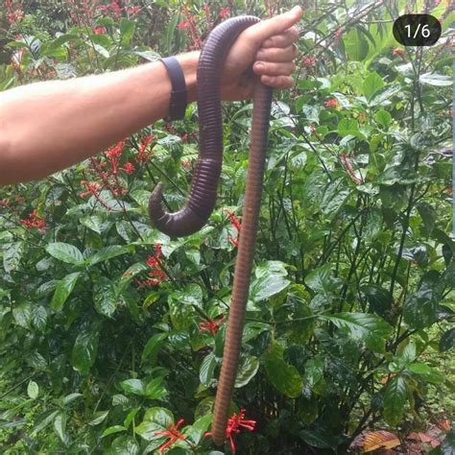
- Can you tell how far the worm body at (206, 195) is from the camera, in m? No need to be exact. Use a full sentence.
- In camera coordinates, the worm body at (206, 195) has a depth of 0.94m.
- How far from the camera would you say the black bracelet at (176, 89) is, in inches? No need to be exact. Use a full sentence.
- Seen from the camera, the black bracelet at (176, 89) lies at a depth of 39in.
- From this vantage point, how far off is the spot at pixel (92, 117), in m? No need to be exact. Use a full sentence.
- Along the camera's viewing axis, the spot at pixel (92, 117) is 0.96m out.
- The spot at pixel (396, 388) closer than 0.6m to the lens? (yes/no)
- no
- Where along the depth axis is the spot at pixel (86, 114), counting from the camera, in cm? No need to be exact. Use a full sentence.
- The spot at pixel (86, 114) appears at a camera distance of 95cm.
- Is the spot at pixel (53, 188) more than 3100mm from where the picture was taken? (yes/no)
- no
